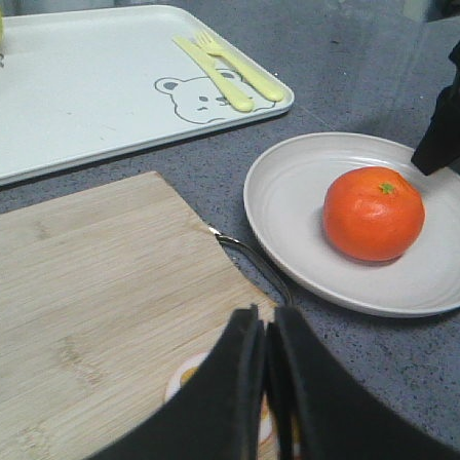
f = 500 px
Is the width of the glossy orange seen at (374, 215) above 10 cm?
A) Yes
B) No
B) No
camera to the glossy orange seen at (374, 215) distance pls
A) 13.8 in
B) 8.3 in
A) 13.8 in
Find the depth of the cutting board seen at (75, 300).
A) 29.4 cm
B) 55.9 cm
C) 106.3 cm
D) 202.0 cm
A) 29.4 cm
